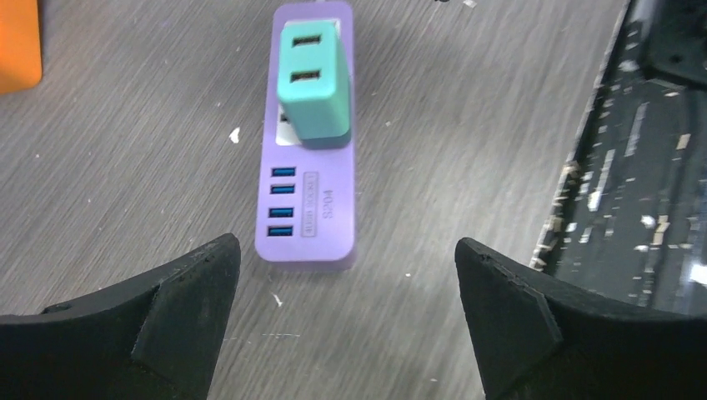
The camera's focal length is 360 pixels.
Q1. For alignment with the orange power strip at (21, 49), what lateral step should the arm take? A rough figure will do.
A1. Centering the tool tip on the orange power strip at (21, 49) calls for a sideways translation of 22 centimeters left.

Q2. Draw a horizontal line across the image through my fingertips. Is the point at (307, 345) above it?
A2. No.

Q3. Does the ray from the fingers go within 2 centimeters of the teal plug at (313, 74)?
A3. no

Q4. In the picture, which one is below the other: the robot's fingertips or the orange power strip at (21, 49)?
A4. The robot's fingertips appear below the orange power strip at (21, 49) in the picture.

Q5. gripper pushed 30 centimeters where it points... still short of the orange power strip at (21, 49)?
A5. no

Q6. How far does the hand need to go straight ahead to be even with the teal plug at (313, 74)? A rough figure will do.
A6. For the fingertips to be even with the teal plug at (313, 74), the arm must advance 5 centimeters.

